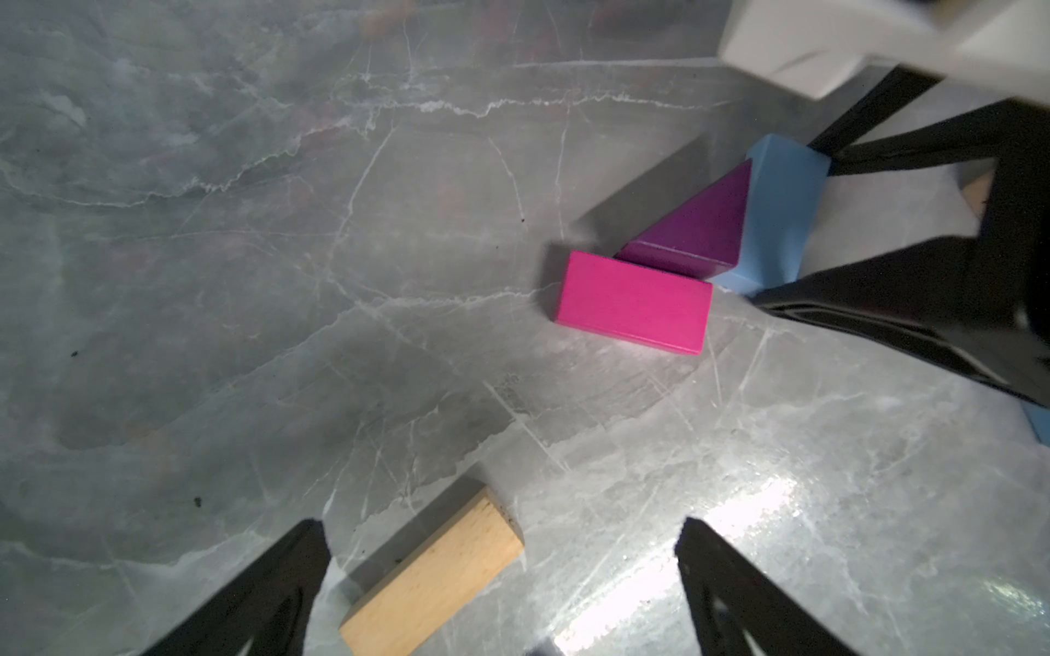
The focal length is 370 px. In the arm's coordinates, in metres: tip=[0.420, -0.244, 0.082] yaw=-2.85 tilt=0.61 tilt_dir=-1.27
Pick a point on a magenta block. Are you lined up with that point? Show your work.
Magenta block: at (636, 304)
Spot straight below the gripper: (511, 475)
Gap right in the image ≈ 0.052 m
Gap up in the image ≈ 0.068 m
Image right, in the arm's axes = (cos(yaw), sin(yaw)) = (cos(-2.85), sin(-2.85)) = (-0.958, -0.287)
Image up, in the arm's axes = (-sin(yaw), cos(yaw)) = (0.287, -0.958)
Move = gap right · image right + gap up · image up = 0.052 · (-0.958, -0.287) + 0.068 · (0.287, -0.958) = (-0.030, -0.080) m
Target = tip + move = (0.420, -0.244) + (-0.030, -0.080) = (0.390, -0.324) m
Length of the move = √((-0.030)² + (-0.080)²) = 0.085 m
Lined up (within 0.02 m)? 0.085 ≥ 0.02, so no
